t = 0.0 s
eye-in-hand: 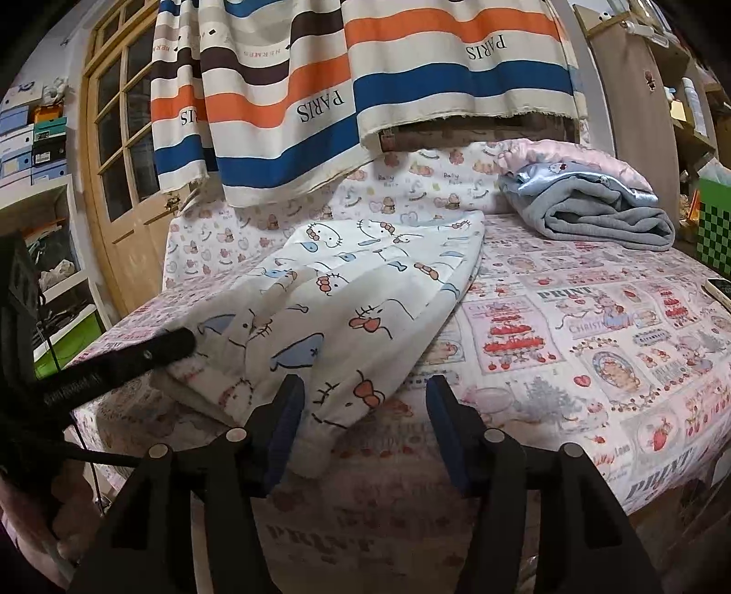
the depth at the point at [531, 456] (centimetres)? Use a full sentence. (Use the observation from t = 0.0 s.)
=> The camera sees the point at [531, 456] at a depth of 6.5 cm.
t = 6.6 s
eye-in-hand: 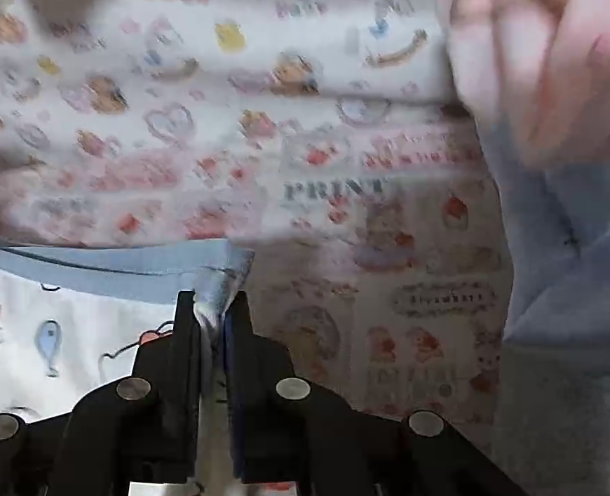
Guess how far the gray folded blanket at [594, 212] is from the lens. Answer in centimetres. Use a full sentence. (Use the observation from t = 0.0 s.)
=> The gray folded blanket at [594, 212] is at a depth of 28.0 cm.
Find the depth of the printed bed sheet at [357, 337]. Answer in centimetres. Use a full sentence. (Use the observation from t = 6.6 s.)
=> From the look of it, the printed bed sheet at [357, 337] is 16.8 cm from the camera.
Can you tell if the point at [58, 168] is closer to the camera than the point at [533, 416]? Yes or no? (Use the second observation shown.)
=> No
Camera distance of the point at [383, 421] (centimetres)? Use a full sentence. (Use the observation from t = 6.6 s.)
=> The point at [383, 421] sits 8.1 cm from the camera.
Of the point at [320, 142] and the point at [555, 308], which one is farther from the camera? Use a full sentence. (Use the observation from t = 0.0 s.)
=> Between the point at [555, 308] and the point at [320, 142], the object deeper in the scene is the point at [320, 142].
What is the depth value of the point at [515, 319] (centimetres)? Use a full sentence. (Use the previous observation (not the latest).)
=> Seen from the camera, the point at [515, 319] lies at a depth of 16.4 cm.
